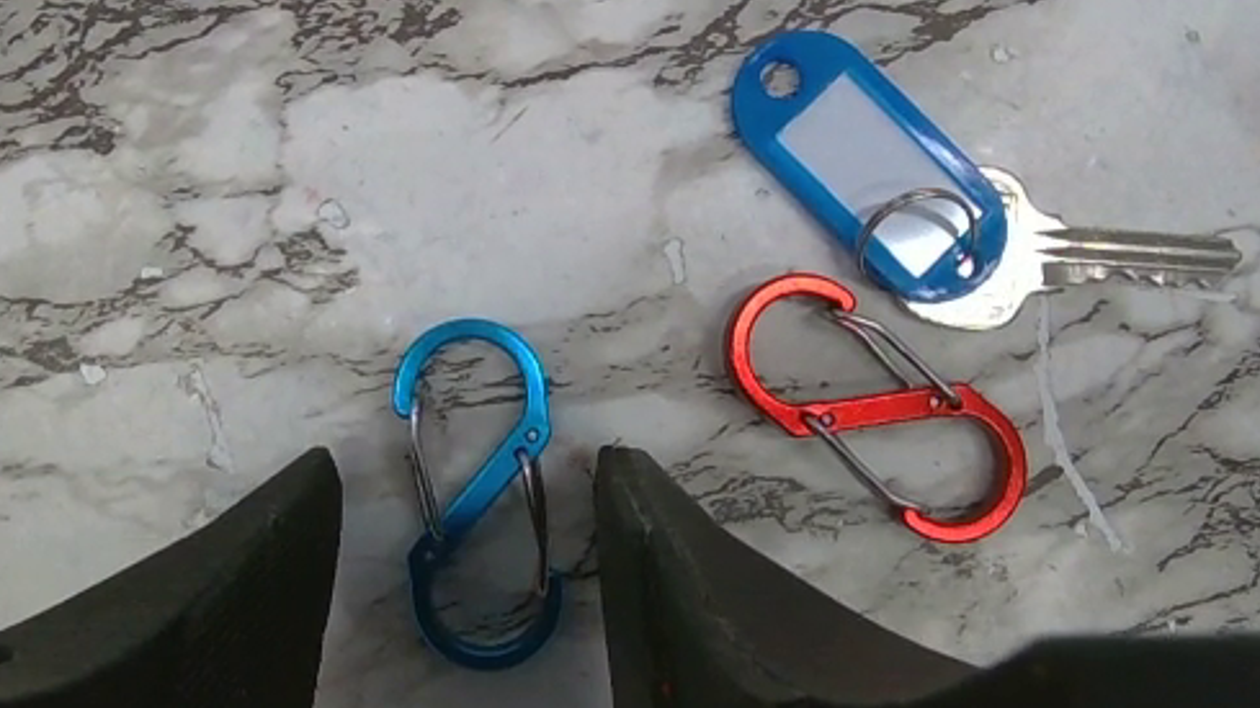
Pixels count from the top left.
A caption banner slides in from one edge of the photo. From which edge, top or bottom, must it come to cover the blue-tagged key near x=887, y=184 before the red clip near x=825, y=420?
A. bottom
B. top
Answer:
B. top
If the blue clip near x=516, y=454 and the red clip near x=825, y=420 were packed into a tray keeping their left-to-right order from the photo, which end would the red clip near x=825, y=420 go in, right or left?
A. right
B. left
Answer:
A. right
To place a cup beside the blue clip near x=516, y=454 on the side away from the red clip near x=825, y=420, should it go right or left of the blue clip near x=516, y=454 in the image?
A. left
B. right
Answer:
A. left
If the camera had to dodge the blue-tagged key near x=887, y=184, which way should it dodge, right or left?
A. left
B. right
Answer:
A. left
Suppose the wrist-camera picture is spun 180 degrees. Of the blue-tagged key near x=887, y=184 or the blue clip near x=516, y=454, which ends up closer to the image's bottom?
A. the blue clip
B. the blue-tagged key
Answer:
B. the blue-tagged key
